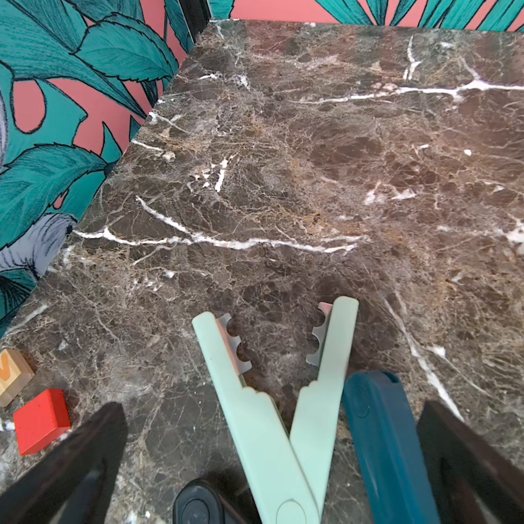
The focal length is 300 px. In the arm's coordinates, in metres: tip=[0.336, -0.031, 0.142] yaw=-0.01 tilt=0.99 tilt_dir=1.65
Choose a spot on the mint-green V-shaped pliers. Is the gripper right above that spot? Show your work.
Mint-green V-shaped pliers: at (287, 464)
Going straight down, the gripper lands at: (292, 421)
Error right in the picture ≈ -0.004 m
Error up in the picture ≈ -0.020 m
Picture right, in the arm's axes = (cos(yaw), sin(yaw)) = (cos(-0.01), sin(-0.01)) = (1.000, -0.010)
Picture up, in the arm's axes = (-sin(yaw), cos(yaw)) = (0.010, 1.000)
Move = error right × picture right + error up × picture up = -0.004 × (1.000, -0.010) + (-0.020) × (0.010, 1.000) = (-0.004, -0.020) m
Goal = tip + move = (0.336, -0.031) + (-0.004, -0.020) = (0.332, -0.051) m
Length of the move = √((-0.004)² + (-0.020)²) = 0.02040 m
Lined up (within 0.02 m)? 0.02040 ≥ 0.02, so no
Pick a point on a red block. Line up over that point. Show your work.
Red block: at (41, 419)
Going straight down, the gripper lands at: (292, 421)
Error right in the picture ≈ -0.185 m
Error up in the picture ≈ 0.002 m
Picture right, in the arm's axes = (cos(yaw), sin(yaw)) = (cos(-0.01), sin(-0.01)) = (1.000, -0.010)
Picture up, in the arm's axes = (-sin(yaw), cos(yaw)) = (0.010, 1.000)
Move = error right × picture right + error up × picture up = -0.185 × (1.000, -0.010) + 0.002 × (0.010, 1.000) = (-0.185, 0.004) m
Goal = tip + move = (0.336, -0.031) + (-0.185, 0.004) = (0.151, -0.027) m
Length of the move = √((-0.185)² + 0.004²) = 0.185 m
Lined up to begin with (within 0.02 m)? 0.185 ≥ 0.02, so no
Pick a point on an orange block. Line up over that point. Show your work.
Orange block: at (8, 372)
Going straight down, the gripper lands at: (292, 421)
Error right in the picture ≈ -0.227 m
Error up in the picture ≈ 0.033 m
Picture right, in the arm's axes = (cos(yaw), sin(yaw)) = (cos(-0.01), sin(-0.01)) = (1.000, -0.010)
Picture up, in the arm's axes = (-sin(yaw), cos(yaw)) = (0.010, 1.000)
Move = error right × picture right + error up × picture up = -0.227 × (1.000, -0.010) + 0.033 × (0.010, 1.000) = (-0.227, 0.035) m
Goal = tip + move = (0.336, -0.031) + (-0.227, 0.035) = (0.109, 0.004) m
Length of the move = √((-0.227)² + 0.035²) = 0.230 m
Lined up to begin with (within 0.02 m)? 0.230 ≥ 0.02, so no
